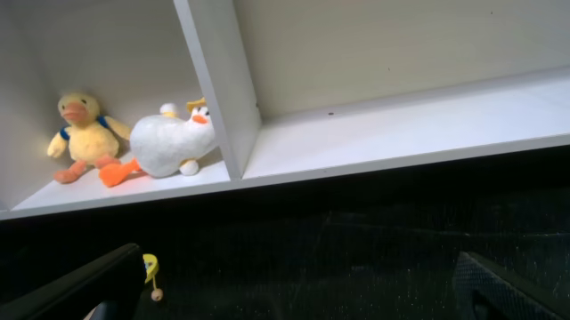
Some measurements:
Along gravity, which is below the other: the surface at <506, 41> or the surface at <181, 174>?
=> The surface at <181, 174>
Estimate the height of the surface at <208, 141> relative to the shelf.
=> 4 cm
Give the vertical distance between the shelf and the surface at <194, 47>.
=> 14 cm
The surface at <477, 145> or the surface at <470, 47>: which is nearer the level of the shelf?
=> The surface at <477, 145>
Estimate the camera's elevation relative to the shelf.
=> 16 cm
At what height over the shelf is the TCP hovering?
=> 8 cm
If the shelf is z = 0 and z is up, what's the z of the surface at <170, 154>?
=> 3 cm
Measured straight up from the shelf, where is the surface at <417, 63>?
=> 4 cm
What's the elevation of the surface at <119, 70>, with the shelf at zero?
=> 12 cm
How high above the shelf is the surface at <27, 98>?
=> 11 cm
